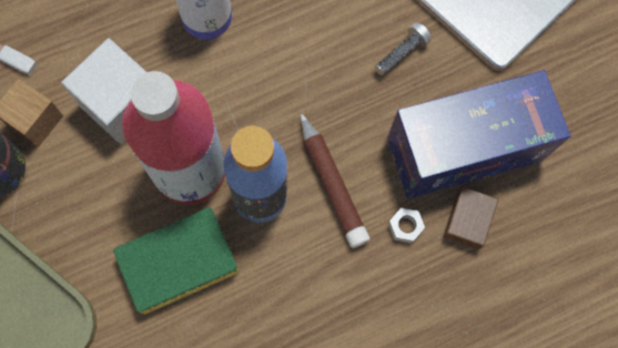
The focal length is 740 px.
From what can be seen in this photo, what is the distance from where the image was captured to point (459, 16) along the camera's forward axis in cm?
70.2

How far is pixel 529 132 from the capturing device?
1.999 ft

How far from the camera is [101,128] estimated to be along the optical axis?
67.6 centimetres

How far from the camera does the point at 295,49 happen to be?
702 millimetres

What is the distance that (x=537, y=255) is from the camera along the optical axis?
0.655 m

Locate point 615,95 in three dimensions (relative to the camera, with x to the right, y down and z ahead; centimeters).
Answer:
(28.1, -7.1, 69.7)

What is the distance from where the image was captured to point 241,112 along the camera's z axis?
0.683 metres

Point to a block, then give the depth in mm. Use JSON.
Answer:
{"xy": [28, 112], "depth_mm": 639}

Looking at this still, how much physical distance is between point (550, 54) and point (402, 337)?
0.299 metres

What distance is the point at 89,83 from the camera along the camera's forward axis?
2.058ft

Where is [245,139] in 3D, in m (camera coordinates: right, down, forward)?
(-0.045, -0.025, 0.525)

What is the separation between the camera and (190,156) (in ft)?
1.762

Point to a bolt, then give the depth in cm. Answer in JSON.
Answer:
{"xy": [404, 48], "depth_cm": 68.7}
